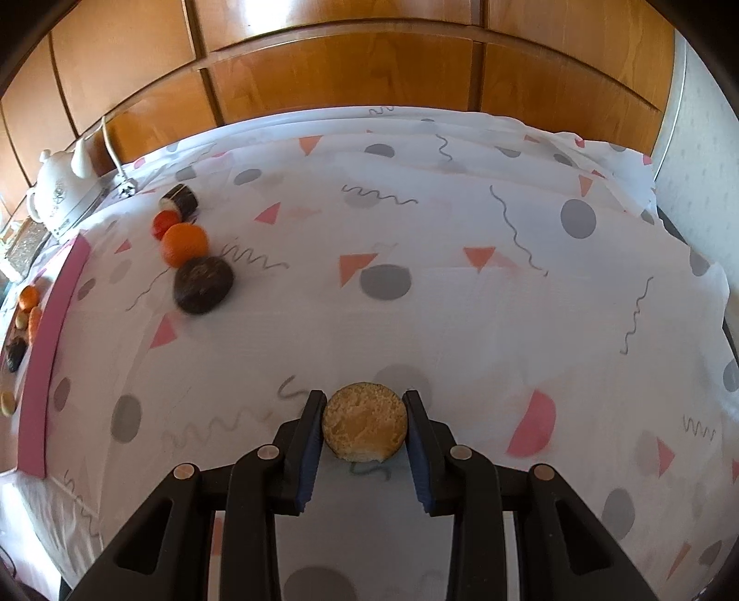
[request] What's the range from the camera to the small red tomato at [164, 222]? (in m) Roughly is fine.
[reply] approximately 0.20 m
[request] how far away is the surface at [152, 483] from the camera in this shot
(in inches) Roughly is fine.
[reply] approximately 4 in
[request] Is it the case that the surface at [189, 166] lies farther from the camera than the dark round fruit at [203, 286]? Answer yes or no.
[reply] yes
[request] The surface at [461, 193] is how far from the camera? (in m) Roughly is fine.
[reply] approximately 0.20 m
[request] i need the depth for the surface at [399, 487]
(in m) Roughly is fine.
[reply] approximately 0.10 m
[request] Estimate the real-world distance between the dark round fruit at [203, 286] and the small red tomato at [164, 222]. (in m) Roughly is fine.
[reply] approximately 0.12 m
